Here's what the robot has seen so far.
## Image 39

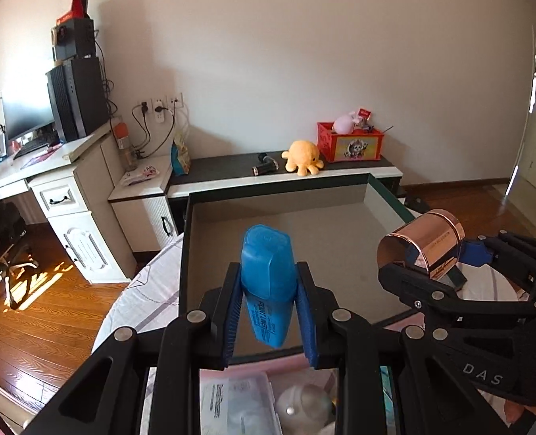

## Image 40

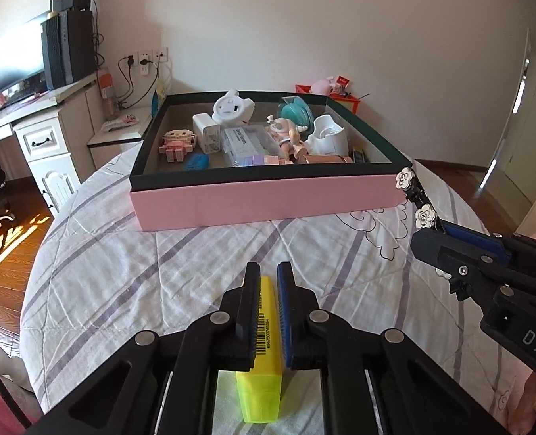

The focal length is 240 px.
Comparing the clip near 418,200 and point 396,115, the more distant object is point 396,115.
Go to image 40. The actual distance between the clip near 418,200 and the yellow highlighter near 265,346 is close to 0.126 meters.
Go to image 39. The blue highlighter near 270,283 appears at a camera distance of 0.094 meters.
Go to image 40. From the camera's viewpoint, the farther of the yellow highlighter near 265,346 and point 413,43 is point 413,43.
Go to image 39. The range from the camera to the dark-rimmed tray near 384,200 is 0.329 meters.
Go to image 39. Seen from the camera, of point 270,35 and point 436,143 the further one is point 436,143.
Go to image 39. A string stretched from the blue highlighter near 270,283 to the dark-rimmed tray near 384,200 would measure 0.295 meters.
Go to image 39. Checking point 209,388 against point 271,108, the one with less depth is point 209,388.
